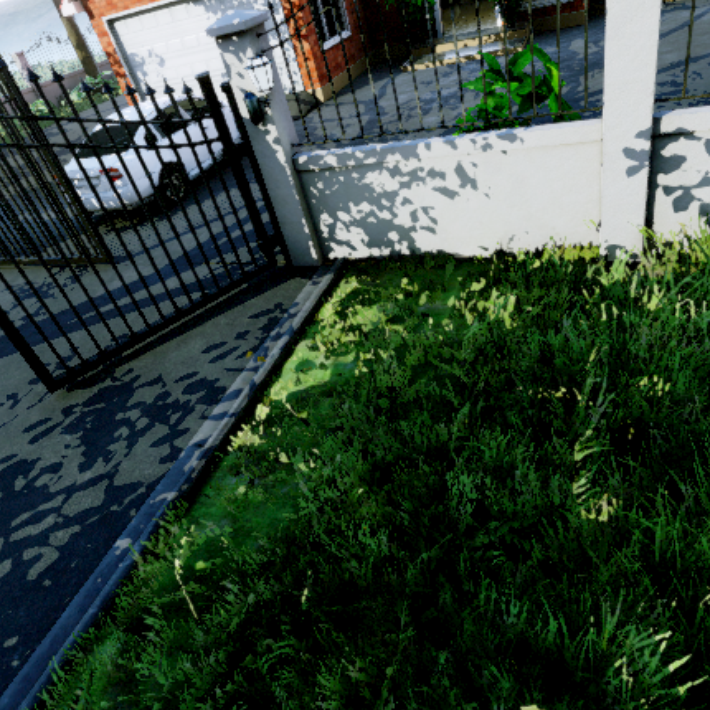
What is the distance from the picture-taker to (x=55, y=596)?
3.50 meters

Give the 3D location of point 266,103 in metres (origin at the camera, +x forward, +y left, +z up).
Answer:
(4.92, 0.85, 2.43)

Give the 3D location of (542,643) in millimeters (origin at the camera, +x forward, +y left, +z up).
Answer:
(2512, -859, -1306)

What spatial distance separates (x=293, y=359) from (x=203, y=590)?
2097mm

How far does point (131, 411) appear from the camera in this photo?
4.75 meters

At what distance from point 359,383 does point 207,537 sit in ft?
5.23

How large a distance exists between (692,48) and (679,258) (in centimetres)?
736

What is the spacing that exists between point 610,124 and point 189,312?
14.3 feet

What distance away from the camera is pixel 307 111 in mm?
12028

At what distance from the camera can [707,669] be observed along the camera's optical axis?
2.30m

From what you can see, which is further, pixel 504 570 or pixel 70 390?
pixel 70 390

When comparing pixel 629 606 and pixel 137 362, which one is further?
pixel 137 362

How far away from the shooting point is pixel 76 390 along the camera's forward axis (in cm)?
522

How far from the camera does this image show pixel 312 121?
11.3m

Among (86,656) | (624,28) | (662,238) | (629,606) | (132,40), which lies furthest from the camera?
(132,40)

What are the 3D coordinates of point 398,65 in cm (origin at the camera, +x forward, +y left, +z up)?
(1409, -122, 809)

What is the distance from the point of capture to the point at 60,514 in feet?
13.2

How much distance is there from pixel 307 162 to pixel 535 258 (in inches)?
98.2

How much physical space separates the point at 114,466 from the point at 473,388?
112 inches

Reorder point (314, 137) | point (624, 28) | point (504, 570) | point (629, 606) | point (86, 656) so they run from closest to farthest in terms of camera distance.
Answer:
point (629, 606) → point (504, 570) → point (86, 656) → point (624, 28) → point (314, 137)

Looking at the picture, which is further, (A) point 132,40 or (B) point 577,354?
(A) point 132,40

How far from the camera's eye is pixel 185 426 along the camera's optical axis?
14.6ft

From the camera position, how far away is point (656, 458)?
305cm
